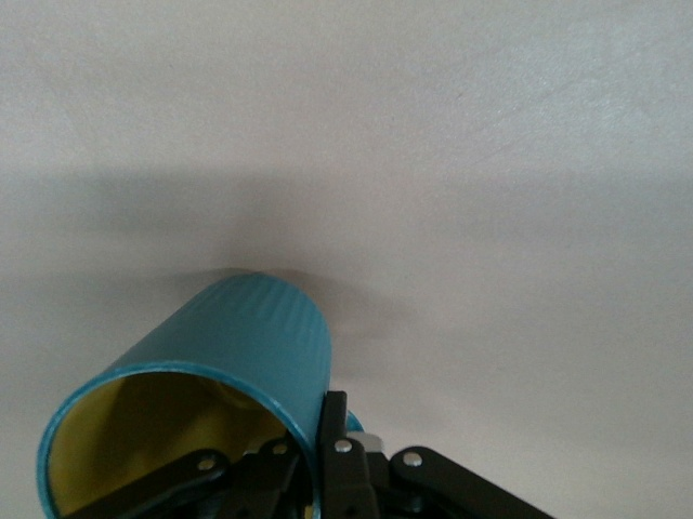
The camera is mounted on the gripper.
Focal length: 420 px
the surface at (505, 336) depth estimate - 8.8in
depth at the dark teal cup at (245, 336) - 5.3in
